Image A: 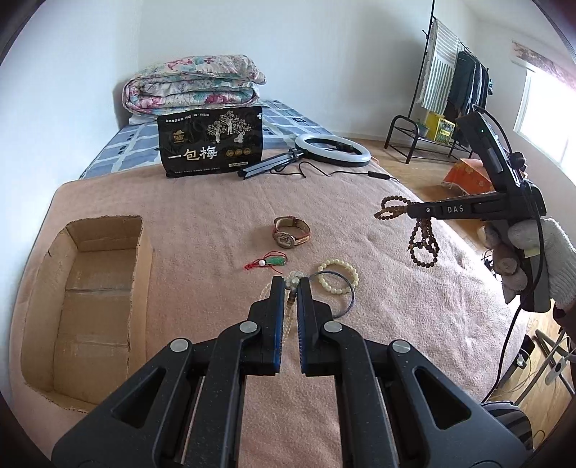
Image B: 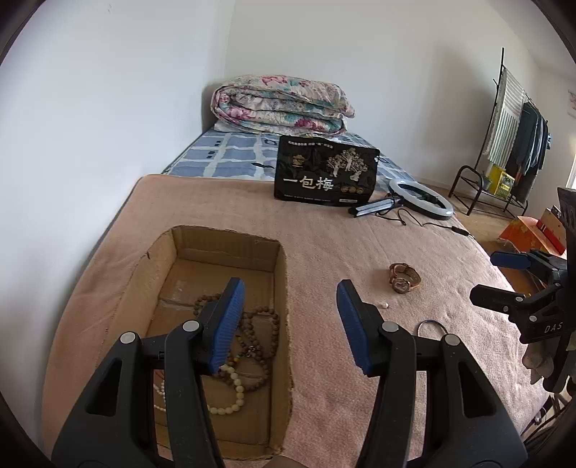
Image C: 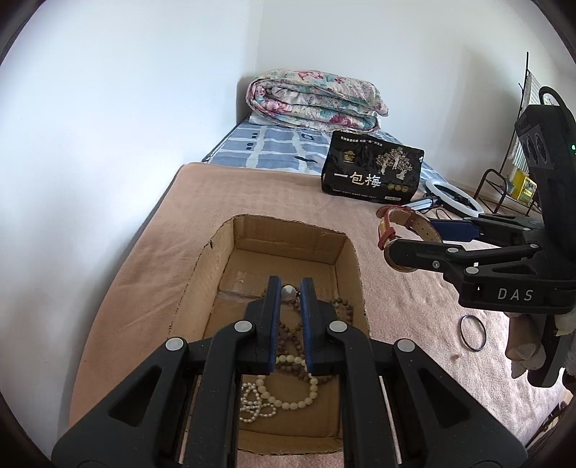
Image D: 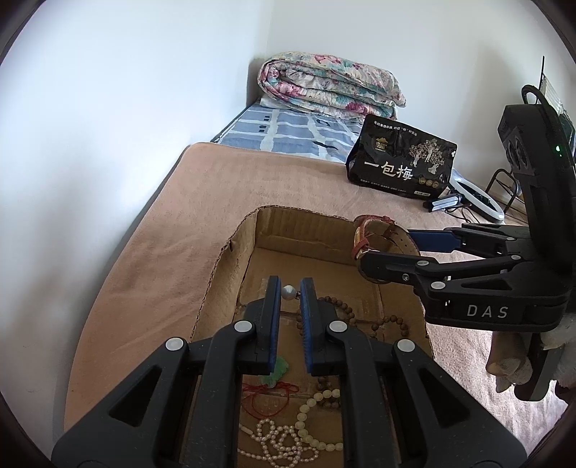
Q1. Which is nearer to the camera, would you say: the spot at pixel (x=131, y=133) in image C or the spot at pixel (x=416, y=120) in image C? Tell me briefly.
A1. The spot at pixel (x=131, y=133) in image C is the nearer one.

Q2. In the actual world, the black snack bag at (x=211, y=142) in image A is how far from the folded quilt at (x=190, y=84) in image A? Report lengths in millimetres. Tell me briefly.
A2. My estimate is 714 mm.

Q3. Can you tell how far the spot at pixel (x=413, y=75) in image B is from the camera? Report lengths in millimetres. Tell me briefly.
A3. Roughly 1268 mm.

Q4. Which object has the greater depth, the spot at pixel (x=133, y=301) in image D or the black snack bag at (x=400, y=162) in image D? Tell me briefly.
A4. The black snack bag at (x=400, y=162) in image D is more distant.

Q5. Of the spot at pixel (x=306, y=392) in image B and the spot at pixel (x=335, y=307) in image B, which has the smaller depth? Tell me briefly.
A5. Looks like the spot at pixel (x=306, y=392) in image B.

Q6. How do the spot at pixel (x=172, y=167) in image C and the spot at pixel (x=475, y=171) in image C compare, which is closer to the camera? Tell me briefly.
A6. That would be the spot at pixel (x=172, y=167) in image C.

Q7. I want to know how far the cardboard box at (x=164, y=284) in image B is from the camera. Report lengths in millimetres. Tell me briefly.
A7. Estimated at 264 mm.

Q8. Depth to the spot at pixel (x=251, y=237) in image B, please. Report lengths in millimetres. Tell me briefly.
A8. Looks like 293 mm.

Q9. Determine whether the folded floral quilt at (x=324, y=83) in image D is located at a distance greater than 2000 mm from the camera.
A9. no

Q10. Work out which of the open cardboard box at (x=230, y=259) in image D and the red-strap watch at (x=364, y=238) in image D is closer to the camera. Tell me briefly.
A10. It looks like the red-strap watch is nearer.

